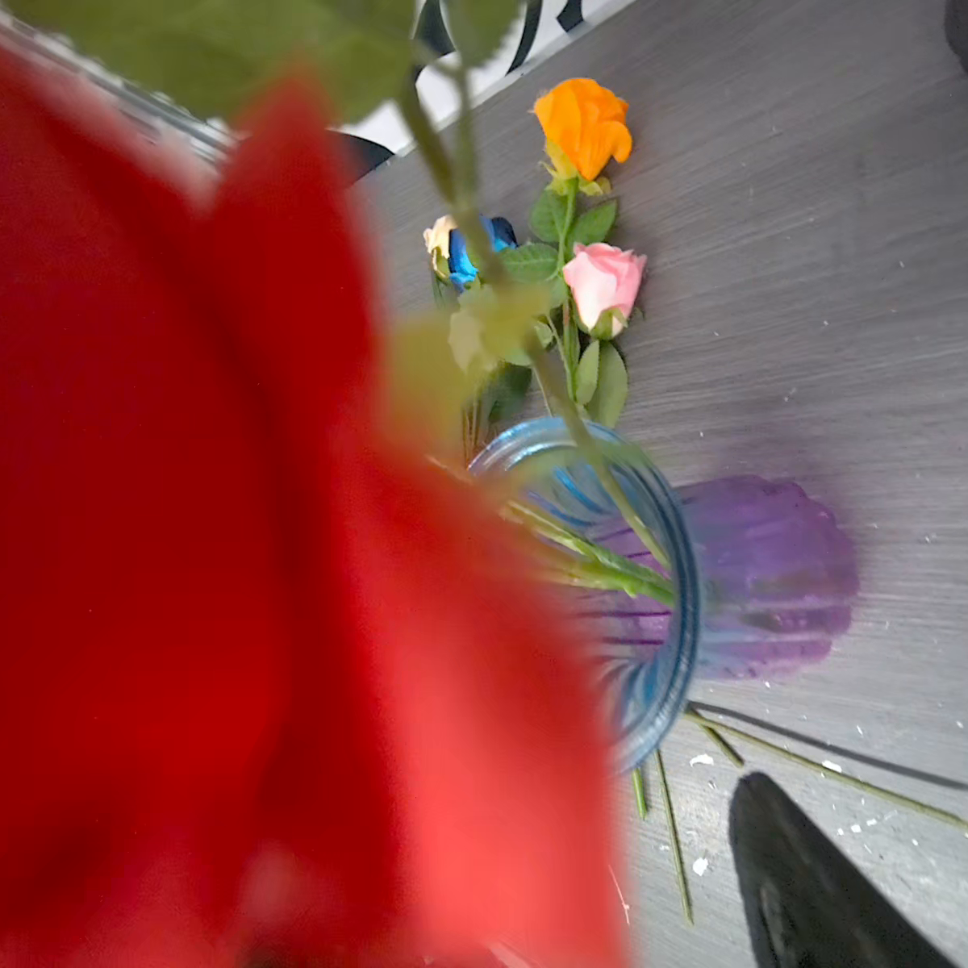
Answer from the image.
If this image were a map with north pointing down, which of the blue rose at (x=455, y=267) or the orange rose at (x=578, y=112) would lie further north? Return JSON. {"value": "the blue rose"}
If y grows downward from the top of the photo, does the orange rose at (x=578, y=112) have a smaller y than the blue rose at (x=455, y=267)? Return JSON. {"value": "yes"}
